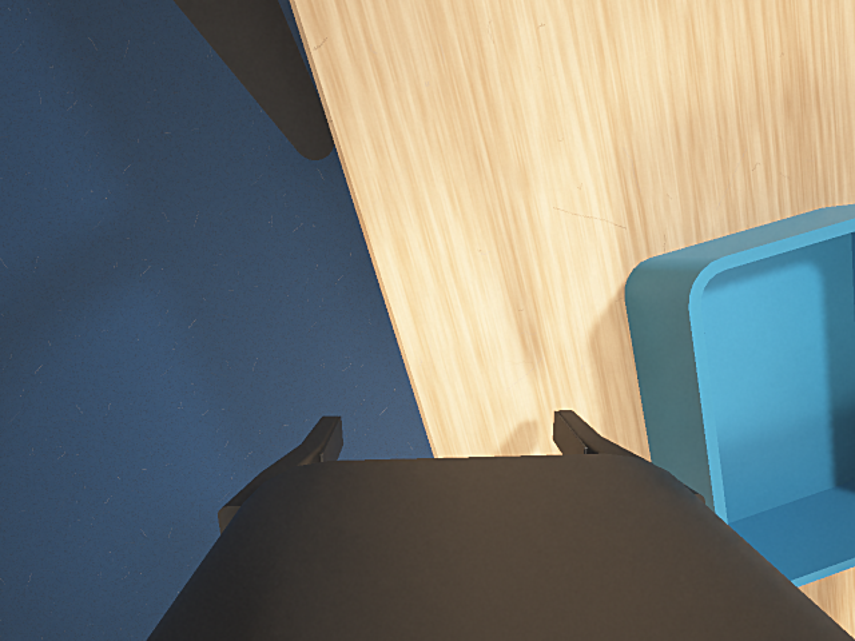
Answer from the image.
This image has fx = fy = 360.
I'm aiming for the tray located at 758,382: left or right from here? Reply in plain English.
Measured against the claw, the tray located at 758,382 lies right.
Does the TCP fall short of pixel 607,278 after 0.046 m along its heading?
nope
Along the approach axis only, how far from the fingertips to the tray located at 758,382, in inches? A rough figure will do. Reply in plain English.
Along the gripper's pointing direction, the tray located at 758,382 lies ahead of the fingertips by 1 in.
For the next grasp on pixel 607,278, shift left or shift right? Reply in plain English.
With respect to the fingers, pixel 607,278 is located on the right.
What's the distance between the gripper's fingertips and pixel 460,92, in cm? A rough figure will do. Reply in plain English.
Straight-line range from the fingertips to pixel 460,92: 15 cm.
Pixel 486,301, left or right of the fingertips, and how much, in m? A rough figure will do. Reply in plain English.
The TCP must translate sideways to align with pixel 486,301, by 0.02 m right.
